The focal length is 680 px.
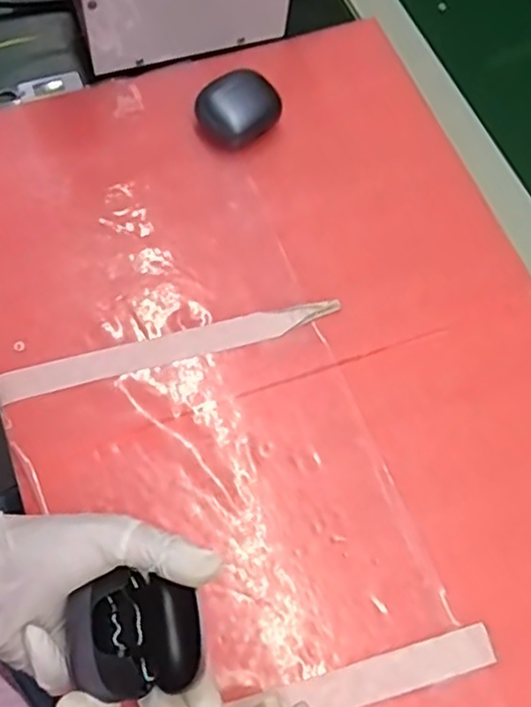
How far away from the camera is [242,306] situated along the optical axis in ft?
1.430

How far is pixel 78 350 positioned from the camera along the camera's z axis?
1.343 feet

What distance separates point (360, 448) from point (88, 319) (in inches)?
7.18

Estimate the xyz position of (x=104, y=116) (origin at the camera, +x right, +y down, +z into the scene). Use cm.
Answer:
(-12.0, -17.6, 49.0)

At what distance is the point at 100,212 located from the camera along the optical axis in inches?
18.03

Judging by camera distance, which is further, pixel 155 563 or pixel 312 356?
pixel 312 356

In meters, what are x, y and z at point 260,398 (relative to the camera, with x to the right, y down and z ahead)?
(-0.005, 0.026, 0.413)

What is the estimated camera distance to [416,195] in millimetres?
485

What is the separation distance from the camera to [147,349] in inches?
16.38

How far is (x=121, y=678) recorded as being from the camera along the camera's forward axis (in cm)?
29.4

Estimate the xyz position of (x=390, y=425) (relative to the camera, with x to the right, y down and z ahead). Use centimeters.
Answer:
(7.2, 4.2, 41.3)

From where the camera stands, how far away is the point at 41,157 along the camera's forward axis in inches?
18.59

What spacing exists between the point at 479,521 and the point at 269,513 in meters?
0.117

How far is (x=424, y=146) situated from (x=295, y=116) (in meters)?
0.095

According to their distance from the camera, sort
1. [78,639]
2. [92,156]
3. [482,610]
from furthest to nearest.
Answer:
1. [92,156]
2. [482,610]
3. [78,639]

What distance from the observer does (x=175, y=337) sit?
1.381 feet

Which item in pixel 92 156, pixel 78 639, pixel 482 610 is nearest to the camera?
pixel 78 639

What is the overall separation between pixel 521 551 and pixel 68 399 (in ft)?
0.888

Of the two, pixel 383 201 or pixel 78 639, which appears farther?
pixel 383 201

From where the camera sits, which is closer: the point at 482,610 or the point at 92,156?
the point at 482,610

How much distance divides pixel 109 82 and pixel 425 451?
352mm

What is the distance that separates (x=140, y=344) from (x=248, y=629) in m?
0.175

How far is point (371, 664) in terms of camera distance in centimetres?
36.0
